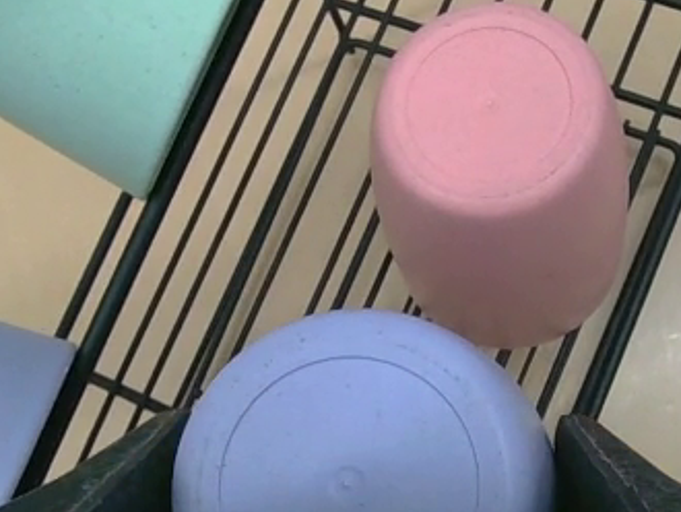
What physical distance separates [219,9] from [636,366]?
30.0cm

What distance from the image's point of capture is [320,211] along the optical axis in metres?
0.450

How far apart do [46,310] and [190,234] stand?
97 millimetres

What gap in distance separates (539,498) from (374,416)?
0.027 m

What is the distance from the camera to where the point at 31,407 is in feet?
0.546

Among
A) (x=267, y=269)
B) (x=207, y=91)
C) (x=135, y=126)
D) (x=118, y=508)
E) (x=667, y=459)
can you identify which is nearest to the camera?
(x=118, y=508)

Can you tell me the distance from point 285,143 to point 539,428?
359mm

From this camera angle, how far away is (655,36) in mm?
431

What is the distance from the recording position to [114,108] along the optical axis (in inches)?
6.92

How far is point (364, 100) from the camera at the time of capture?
0.461 metres

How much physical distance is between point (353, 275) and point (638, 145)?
16.3 centimetres

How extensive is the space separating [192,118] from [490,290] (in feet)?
0.281

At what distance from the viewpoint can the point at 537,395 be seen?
394 millimetres

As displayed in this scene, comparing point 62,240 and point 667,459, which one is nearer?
point 667,459

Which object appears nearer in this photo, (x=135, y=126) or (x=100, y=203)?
(x=135, y=126)

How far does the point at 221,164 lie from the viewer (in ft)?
1.544

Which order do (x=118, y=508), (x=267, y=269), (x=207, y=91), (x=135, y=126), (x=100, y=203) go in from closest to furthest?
(x=118, y=508) < (x=135, y=126) < (x=207, y=91) < (x=267, y=269) < (x=100, y=203)

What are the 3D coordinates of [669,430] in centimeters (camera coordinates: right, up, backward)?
(16.2, -8.5, -37.9)

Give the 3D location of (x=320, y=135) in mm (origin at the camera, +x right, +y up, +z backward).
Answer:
(-10, 66, -460)

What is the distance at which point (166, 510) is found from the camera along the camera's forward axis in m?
0.123

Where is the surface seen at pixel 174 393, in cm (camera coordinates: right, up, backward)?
(-9.0, -7.5, -44.3)

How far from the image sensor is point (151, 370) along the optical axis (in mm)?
451

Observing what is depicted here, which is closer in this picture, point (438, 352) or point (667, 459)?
point (438, 352)
